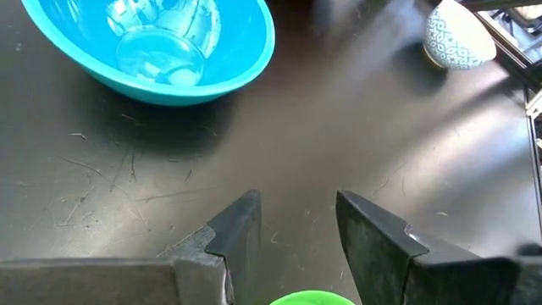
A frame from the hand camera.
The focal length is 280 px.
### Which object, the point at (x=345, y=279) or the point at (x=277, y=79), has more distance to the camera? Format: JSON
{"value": "point at (x=277, y=79)"}

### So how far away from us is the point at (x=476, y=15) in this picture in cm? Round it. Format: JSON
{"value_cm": 58}

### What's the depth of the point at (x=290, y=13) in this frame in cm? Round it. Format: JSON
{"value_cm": 35}

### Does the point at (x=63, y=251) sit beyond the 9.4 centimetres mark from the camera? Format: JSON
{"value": true}

